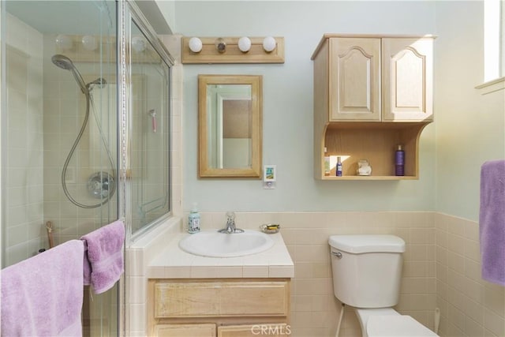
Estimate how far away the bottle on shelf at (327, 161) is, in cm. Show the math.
Edges: (325, 146), (327, 175)
Physical span ≈ 19.1 cm
Span in the image = √((327 - 325)² + (175 - 146)²) = 29 px
Focal length ≈ 260 px
Distance from the camera = focal length × physical span / span in the image = 260 × 19.1 / 29 = 171.2 cm
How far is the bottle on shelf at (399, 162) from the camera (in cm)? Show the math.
Edges: (399, 144), (399, 176)
Physical span ≈ 20.6 cm
Span in the image = 176 - 144 = 32 px
Distance from the camera = focal length × physical span / span in the image = 260 × 20.6 / 32 = 167.4 cm
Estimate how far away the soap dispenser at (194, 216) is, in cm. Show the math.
Edges: (194, 202), (194, 233)
Physical span ≈ 19.6 cm
Span in the image = 233 - 202 = 31 px
Distance from the camera = focal length × physical span / span in the image = 260 × 19.6 / 31 = 164.4 cm
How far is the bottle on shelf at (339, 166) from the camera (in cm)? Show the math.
Edges: (338, 156), (338, 176)
Physical span ≈ 13.1 cm
Span in the image = 176 - 156 = 20 px
Distance from the camera = focal length × physical span / span in the image = 260 × 13.1 / 20 = 170.3 cm
